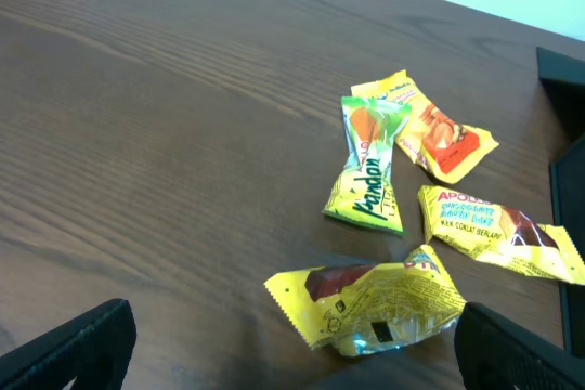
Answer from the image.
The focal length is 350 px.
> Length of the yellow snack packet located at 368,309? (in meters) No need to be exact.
0.09
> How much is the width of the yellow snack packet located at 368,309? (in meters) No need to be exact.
0.05
